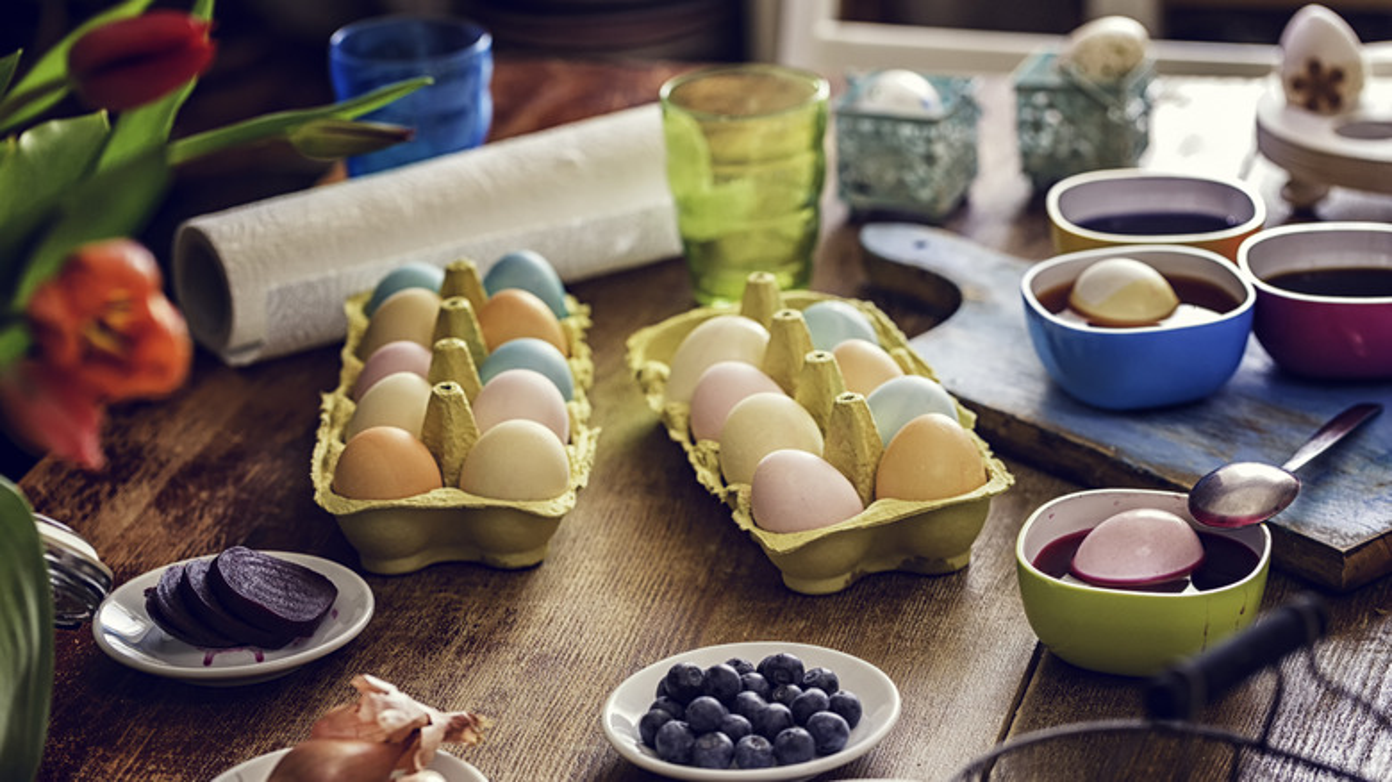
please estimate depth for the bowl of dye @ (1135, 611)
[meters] 0.861 m, roughly.
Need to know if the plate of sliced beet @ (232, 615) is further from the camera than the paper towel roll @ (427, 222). Nope.
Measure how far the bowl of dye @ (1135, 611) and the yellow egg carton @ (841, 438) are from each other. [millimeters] Roughly 160 mm in a straight line.
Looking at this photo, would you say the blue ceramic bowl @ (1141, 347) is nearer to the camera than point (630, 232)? Yep.
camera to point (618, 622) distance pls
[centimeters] About 95.3 cm from the camera.
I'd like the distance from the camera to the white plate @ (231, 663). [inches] It's roughly 35.8 in from the lens.
